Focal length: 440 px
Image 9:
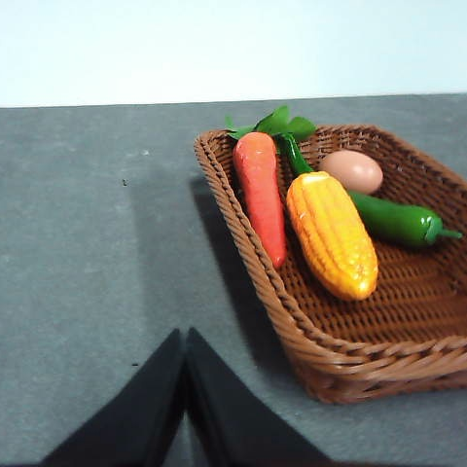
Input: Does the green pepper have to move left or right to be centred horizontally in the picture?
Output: Left.
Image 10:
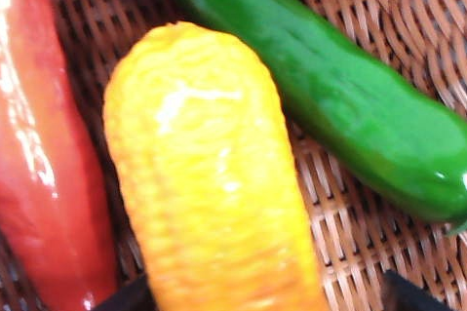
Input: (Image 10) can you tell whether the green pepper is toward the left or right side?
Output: Right.
